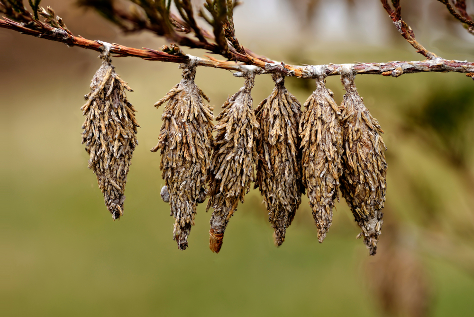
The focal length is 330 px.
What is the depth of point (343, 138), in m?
0.08
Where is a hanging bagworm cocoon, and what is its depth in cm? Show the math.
Location: (362, 164)
Edge pixels: (352, 69), (373, 254)
Size in the image = sqrt((373 - 352)^2 + (254 - 69)^2) = 186 px
True size ≈ 4.5 cm
Distance from the camera = focal length * true size / size in the image = 330 * 4.5 / 186 = 8.0 cm
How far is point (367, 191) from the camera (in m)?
0.08
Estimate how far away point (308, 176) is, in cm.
7.6
